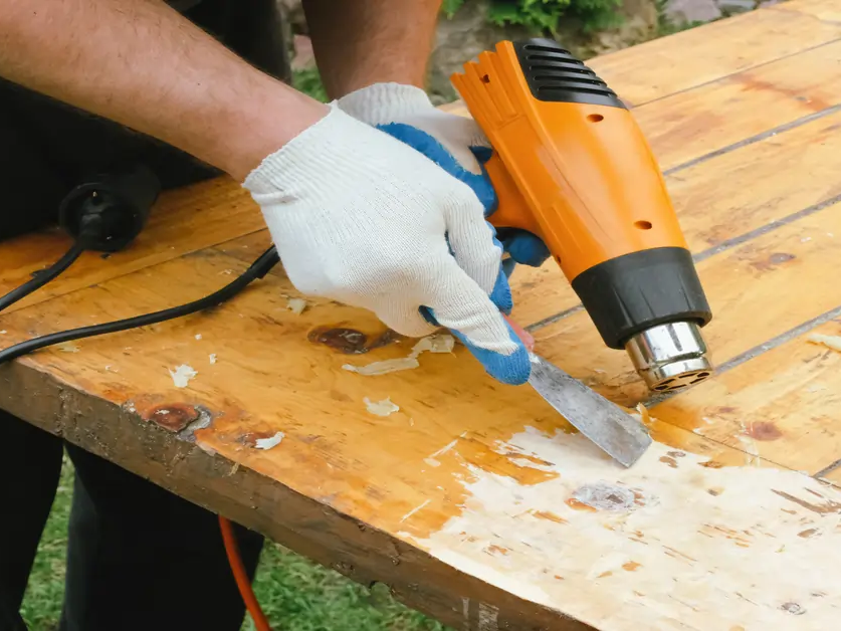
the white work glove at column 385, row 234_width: 98 millimetres.
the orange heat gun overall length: 235 millimetres.
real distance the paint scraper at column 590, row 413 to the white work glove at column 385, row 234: 153 millimetres.
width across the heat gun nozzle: 40 millimetres.
